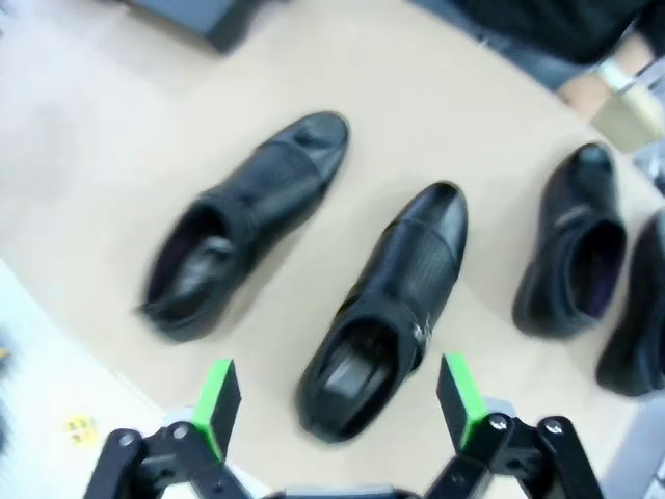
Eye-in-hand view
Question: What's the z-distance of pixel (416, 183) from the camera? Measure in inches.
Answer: 15.1 inches

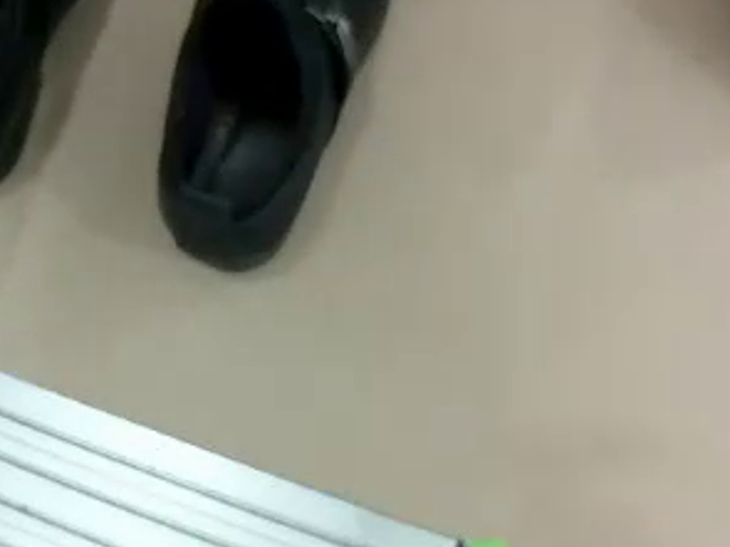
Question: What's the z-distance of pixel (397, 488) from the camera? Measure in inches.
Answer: 18.5 inches

